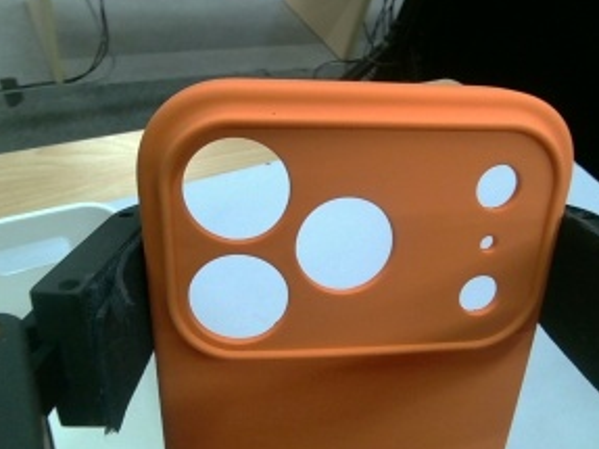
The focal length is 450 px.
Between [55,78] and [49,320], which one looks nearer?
[49,320]

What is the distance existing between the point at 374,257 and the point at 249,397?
1.067ft

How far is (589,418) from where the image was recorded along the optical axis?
0.351 metres

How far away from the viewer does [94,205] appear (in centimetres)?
25.1

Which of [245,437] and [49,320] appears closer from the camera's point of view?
[49,320]

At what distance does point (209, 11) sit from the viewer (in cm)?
204.0

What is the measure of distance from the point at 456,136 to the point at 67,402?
74 millimetres

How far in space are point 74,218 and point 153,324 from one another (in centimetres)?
19.7

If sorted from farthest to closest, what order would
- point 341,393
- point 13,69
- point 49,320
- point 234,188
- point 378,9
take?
1. point 378,9
2. point 13,69
3. point 234,188
4. point 341,393
5. point 49,320

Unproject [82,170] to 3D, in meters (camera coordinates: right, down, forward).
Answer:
(-0.201, -0.050, 0.417)

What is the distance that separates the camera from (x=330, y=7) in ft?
6.597

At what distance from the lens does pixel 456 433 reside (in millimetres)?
98

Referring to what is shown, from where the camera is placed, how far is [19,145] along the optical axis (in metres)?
1.283

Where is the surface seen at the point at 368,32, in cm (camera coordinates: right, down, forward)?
(30.3, -84.5, 197.8)

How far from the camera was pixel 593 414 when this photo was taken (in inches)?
13.97

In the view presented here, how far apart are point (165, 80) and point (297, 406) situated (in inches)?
67.41

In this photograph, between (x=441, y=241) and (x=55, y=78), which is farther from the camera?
(x=55, y=78)

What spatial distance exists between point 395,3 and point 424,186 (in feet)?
7.275

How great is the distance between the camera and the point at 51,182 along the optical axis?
1.305 feet

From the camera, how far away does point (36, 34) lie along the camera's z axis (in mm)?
1631

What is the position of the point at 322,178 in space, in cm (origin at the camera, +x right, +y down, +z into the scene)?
(0.4, -0.7, 7.3)

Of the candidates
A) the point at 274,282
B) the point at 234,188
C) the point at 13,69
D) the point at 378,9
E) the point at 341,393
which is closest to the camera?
the point at 341,393

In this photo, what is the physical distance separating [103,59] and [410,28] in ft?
3.590
